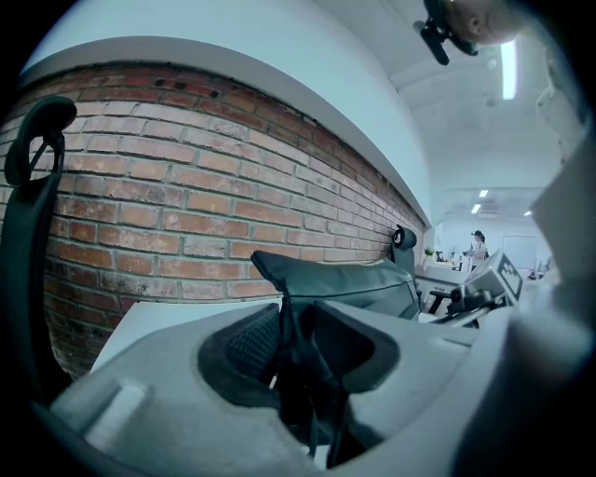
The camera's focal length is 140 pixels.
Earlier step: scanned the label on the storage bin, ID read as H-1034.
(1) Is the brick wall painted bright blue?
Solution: No, the bricks are reddish-brown.
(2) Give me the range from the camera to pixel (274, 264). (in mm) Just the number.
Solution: 121
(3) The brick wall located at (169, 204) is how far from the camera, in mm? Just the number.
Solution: 268
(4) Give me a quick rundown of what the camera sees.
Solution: A fisheye view of an indoor room with an exposed brick wall, black office-style chairs beside it, a pale gripper body with dark fingers in the foreground, and a person far off in the background.
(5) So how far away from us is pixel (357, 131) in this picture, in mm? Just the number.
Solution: 473
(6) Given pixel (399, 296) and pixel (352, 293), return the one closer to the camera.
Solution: pixel (352, 293)
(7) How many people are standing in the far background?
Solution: One.
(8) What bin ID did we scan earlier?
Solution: H-1034
